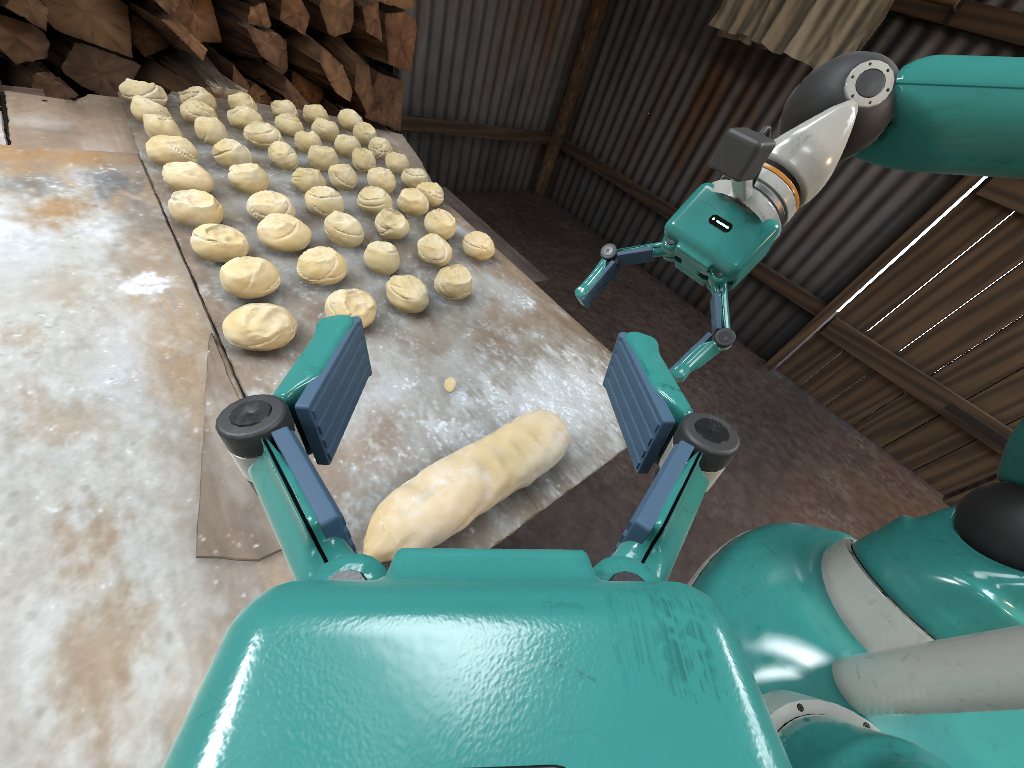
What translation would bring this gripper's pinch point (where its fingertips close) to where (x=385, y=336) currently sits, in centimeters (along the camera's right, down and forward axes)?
(-14.5, -4.7, 31.7)

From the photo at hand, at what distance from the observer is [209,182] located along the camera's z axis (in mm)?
532

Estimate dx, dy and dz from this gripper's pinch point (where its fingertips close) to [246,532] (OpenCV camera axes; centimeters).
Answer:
(-18.6, 11.8, 13.9)

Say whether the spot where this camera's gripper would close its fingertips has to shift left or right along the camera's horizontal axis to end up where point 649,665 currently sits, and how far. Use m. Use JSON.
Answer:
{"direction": "right", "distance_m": 0.024}

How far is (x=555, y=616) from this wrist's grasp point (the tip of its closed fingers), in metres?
0.10

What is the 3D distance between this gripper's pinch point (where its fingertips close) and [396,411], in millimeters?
276

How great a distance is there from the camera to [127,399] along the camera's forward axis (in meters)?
0.32

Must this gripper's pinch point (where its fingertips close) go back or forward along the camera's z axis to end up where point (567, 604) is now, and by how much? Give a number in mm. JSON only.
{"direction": "back", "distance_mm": 84}

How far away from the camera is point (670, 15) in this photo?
2.03m

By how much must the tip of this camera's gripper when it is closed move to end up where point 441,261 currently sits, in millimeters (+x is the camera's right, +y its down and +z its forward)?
(-99, -176, 435)

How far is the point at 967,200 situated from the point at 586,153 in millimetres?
1909

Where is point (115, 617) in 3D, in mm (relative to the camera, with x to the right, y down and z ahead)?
(-241, 142, 229)

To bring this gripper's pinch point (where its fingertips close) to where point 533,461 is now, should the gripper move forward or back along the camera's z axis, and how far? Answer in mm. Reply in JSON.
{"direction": "forward", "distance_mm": 217}

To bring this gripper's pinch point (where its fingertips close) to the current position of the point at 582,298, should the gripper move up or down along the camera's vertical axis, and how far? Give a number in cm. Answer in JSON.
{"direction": "up", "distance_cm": 6.8}

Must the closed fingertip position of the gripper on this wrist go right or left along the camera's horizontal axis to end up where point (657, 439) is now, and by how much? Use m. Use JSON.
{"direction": "right", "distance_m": 0.048}

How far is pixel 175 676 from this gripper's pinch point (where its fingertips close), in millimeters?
274

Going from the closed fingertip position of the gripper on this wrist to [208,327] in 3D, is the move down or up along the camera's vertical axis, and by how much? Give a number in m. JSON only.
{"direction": "up", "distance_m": 0.049}

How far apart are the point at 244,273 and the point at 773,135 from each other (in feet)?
7.92

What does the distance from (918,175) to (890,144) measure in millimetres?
1997

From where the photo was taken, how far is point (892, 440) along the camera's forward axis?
1.85 meters
